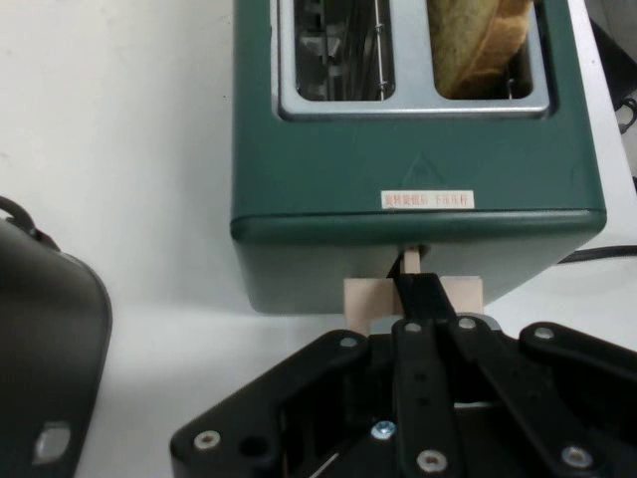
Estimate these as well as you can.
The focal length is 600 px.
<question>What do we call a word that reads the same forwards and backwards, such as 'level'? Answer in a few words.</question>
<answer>It's a palindrome</answer>
<question>Compute the depth of the pale lever seen at [457, 291] in camera coordinates. Reply in plain English.</question>
<answer>I'd estimate 20.9 centimeters.</answer>
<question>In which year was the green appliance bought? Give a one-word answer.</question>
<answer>Unknown</answer>
<question>quick q: pixel [106, 430] farther from cam than pixel [307, 151]? Return a boolean.</question>
<answer>True</answer>
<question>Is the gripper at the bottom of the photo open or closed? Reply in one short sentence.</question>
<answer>The gripper looks closed.</answer>
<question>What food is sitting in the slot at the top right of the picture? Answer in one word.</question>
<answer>Bread</answer>
